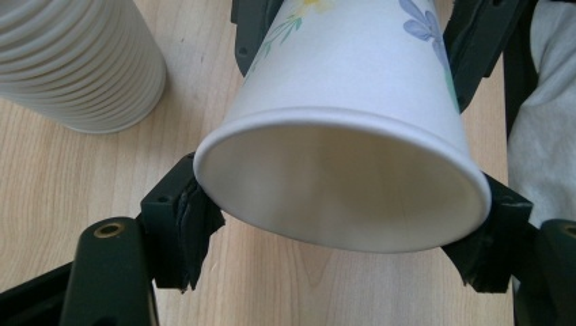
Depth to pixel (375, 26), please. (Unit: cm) Depth: 6.5 cm.
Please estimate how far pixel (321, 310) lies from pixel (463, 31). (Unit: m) approx 0.150 m
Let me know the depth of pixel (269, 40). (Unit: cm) That's 7.6 cm.
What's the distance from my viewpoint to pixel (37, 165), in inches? Roughly 6.4 in.
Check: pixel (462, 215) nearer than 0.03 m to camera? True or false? False.
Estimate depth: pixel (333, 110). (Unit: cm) I'd say 5.1 cm.
